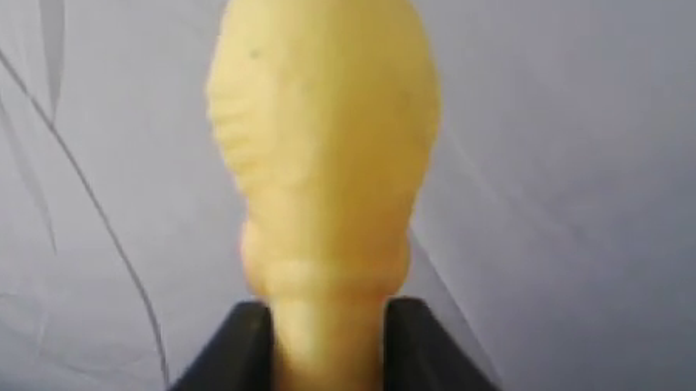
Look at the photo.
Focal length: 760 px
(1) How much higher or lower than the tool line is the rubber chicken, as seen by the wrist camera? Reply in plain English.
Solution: Looks like 4.5 cm up.
